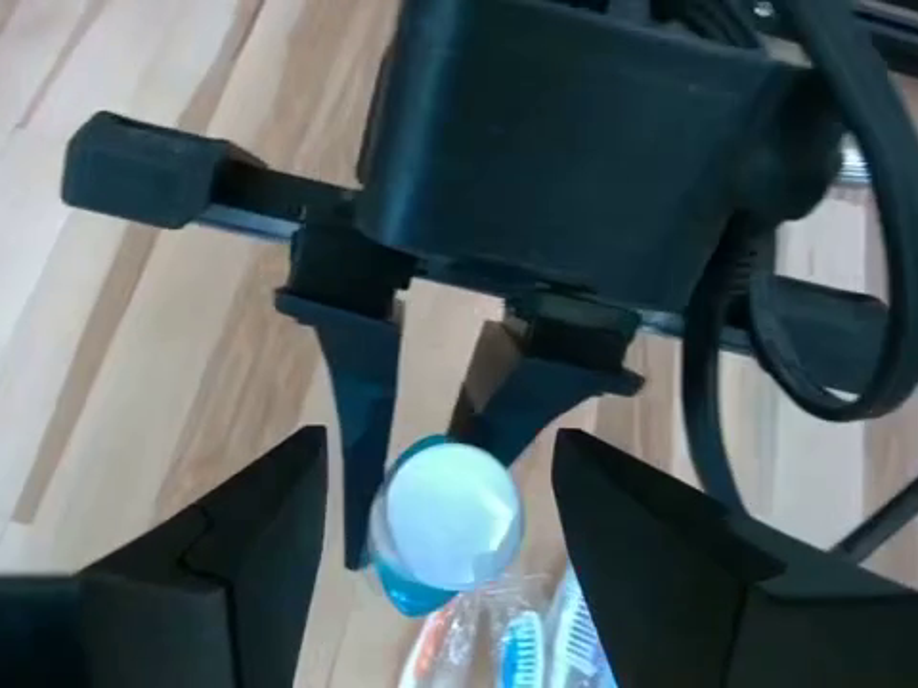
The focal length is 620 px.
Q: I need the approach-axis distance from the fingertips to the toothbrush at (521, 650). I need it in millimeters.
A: 79 mm
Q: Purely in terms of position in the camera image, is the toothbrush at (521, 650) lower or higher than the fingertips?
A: Lower
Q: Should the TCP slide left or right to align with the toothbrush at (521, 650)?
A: Right
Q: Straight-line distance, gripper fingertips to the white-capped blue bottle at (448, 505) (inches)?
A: 0.5 in
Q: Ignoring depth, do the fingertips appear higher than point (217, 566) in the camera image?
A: Yes
